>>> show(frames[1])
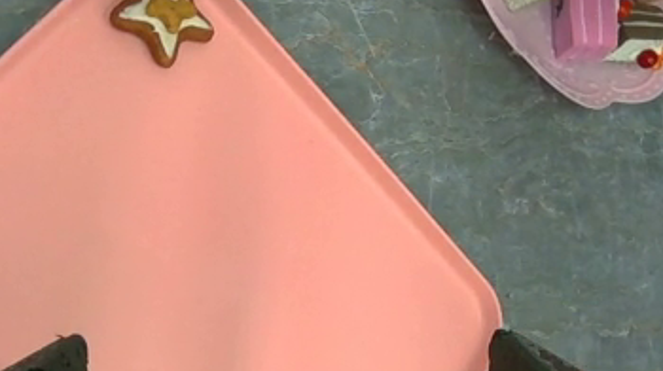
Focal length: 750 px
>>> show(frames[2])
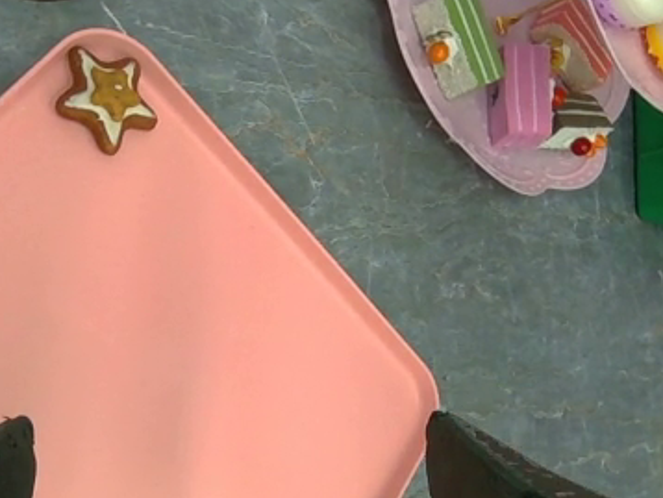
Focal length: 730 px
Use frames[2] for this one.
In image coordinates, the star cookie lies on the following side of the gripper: left.
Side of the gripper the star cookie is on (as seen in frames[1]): left
